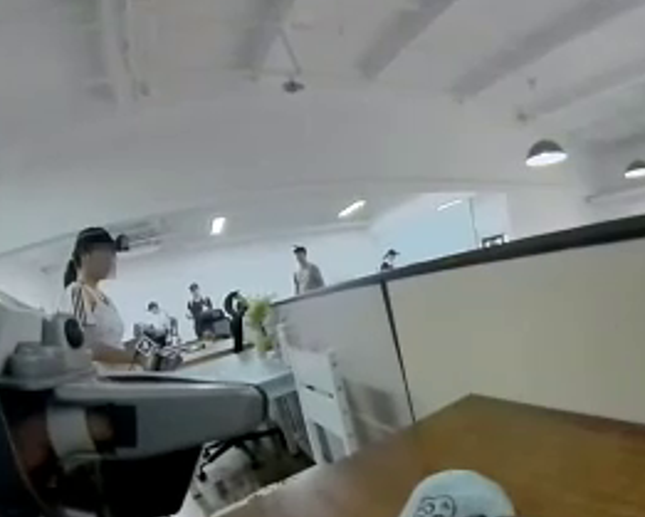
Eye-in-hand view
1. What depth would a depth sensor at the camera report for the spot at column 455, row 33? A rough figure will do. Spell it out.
Three hundred sixty-three centimetres
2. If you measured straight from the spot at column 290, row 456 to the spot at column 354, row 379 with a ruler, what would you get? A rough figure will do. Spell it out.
One hundred forty-seven centimetres
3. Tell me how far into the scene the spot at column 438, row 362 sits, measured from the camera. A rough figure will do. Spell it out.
Seventy-seven centimetres
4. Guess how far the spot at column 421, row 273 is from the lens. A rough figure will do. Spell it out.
Seventy-nine centimetres
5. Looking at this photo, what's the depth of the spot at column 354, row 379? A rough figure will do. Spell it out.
One hundred twenty-five centimetres
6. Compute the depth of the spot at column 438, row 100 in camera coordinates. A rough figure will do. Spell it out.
Four hundred fifty-three centimetres
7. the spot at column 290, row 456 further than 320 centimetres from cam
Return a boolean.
False
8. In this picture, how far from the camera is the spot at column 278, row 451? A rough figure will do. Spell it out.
Two hundred fifty-two centimetres
